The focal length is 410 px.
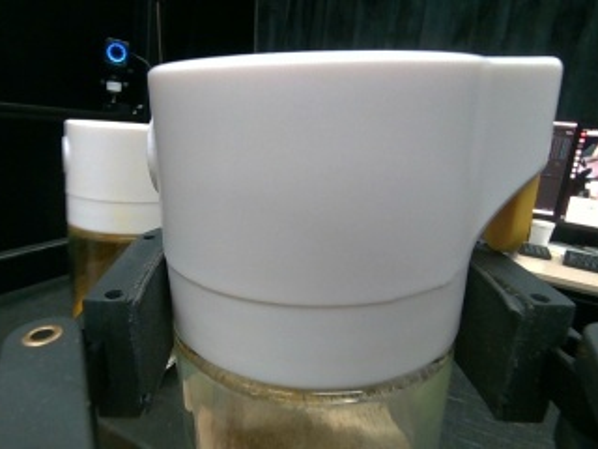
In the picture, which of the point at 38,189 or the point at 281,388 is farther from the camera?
the point at 38,189

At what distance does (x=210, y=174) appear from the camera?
0.185 feet

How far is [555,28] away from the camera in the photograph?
2280 millimetres

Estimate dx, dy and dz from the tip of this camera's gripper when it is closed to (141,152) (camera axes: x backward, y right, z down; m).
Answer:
(-0.047, -0.065, -0.036)

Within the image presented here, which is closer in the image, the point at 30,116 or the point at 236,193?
the point at 236,193

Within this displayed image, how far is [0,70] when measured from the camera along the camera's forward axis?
2.907ft

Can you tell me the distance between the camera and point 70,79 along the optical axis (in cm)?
104.3

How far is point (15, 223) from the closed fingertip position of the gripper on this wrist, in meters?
1.118

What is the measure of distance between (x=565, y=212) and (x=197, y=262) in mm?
1771

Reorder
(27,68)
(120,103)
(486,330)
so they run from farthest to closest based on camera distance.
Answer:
1. (120,103)
2. (27,68)
3. (486,330)

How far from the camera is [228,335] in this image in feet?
0.210

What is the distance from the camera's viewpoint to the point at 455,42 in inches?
98.53

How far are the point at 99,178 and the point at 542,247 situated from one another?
1.606 m

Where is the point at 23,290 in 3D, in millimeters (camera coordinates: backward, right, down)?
(-265, -189, 46)

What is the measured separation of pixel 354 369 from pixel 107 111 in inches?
50.66

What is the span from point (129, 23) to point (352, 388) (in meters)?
1.371

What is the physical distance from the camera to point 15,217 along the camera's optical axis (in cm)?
97.0

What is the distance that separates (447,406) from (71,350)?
198 mm

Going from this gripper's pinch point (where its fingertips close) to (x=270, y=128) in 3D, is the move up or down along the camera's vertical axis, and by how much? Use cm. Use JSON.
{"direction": "up", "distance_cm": 1.9}

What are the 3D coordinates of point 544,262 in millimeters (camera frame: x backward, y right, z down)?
(-1295, 751, 117)

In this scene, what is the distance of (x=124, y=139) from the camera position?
0.511 feet

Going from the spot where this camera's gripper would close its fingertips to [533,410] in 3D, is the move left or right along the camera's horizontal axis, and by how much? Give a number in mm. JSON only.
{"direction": "right", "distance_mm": 40}

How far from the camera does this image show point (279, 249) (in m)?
0.056

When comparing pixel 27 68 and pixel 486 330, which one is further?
pixel 27 68

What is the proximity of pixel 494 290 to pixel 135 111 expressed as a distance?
1.310 m

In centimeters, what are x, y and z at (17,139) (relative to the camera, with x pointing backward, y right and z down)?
(-94.4, -68.9, -20.9)

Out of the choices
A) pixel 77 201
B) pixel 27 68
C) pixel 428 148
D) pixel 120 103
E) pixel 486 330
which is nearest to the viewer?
pixel 428 148
